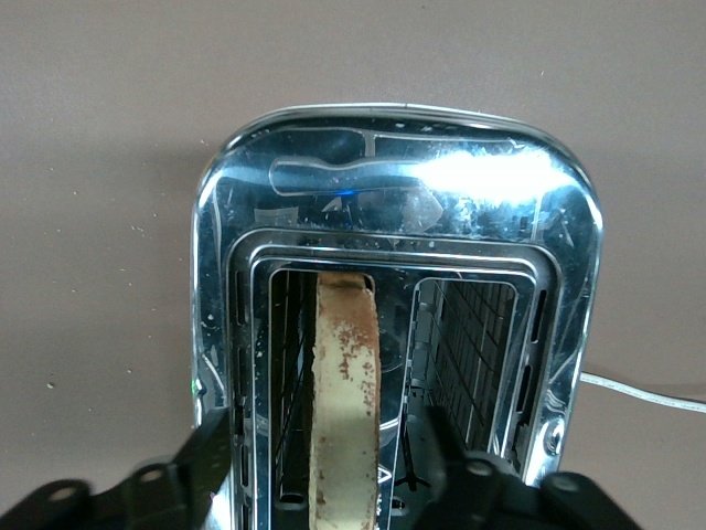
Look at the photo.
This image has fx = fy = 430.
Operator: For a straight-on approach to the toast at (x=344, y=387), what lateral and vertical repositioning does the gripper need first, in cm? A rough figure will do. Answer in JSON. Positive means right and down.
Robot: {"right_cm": 1, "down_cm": -3}
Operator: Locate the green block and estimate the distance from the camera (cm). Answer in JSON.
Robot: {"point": null, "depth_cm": null}
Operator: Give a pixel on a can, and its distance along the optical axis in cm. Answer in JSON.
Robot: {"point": null, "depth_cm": null}
